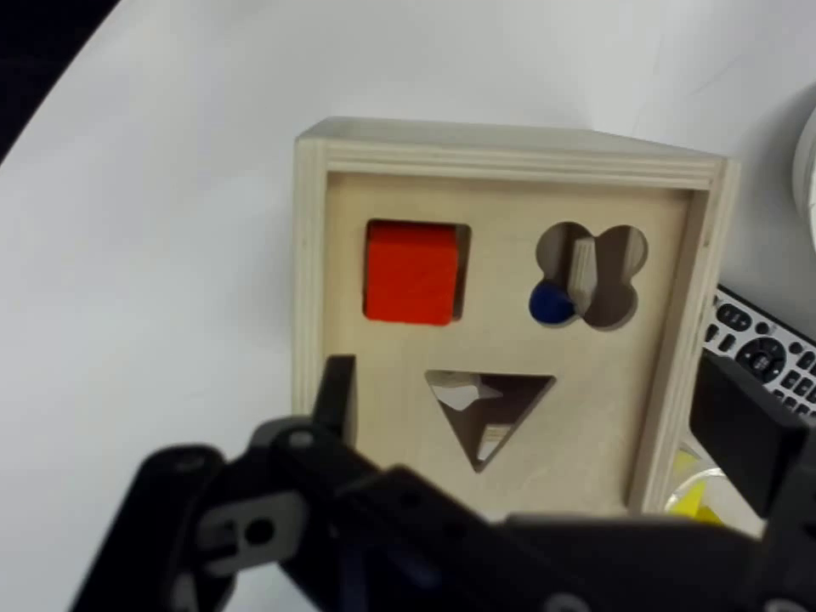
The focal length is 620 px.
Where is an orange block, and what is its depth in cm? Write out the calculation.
Position in the image: (412, 277)
Opposite edges: (408, 323), (415, 221)
Size in pixels = √((415 - 408)² + (323 - 221)²) = 102 px
Actual size ≈ 3.4 cm
Depth = focal length · actual size / size in pixels = 620 · 3.4 / 102 = 20.7 cm
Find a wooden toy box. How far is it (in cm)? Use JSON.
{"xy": [502, 339], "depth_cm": 22.1}
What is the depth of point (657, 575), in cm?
8.6
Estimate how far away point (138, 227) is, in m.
0.328
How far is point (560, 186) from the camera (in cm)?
20.1
